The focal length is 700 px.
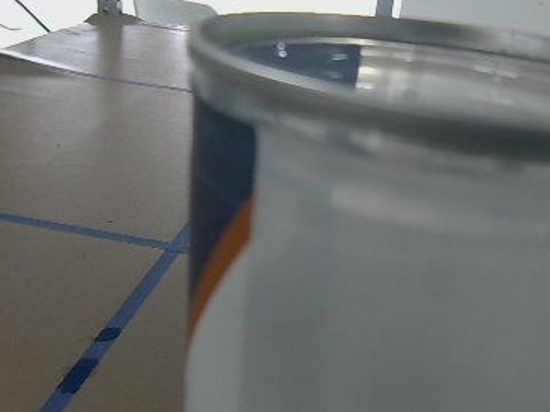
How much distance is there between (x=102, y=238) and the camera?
0.496 m

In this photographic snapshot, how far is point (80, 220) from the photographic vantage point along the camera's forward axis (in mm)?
520

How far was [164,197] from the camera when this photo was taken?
57.1cm

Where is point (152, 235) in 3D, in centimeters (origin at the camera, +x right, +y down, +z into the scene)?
(-8.8, 2.1, 50.8)

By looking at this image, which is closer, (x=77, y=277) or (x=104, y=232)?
(x=77, y=277)

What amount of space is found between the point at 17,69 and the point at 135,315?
0.555 meters

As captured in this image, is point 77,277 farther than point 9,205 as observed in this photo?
No

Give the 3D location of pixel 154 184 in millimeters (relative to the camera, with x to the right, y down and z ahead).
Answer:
(-101, -18, 595)

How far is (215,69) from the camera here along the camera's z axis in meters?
0.157

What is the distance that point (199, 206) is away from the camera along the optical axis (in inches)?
6.29

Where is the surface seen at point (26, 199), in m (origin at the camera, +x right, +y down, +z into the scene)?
(-0.189, -0.005, 0.543)

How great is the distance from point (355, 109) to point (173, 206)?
43.2 cm

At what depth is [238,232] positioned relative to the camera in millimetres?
146

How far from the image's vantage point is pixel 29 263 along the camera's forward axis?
0.456 metres

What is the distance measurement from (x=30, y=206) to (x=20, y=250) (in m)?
0.071

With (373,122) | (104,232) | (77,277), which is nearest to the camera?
(373,122)

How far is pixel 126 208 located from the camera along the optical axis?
1.792 feet

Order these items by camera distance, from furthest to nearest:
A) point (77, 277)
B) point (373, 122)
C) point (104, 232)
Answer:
point (104, 232), point (77, 277), point (373, 122)

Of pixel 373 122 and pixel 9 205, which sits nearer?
pixel 373 122

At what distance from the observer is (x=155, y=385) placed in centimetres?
35.5

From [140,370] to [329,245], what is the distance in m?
0.255

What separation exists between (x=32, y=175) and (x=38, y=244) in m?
0.123

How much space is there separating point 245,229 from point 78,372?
25.0 cm
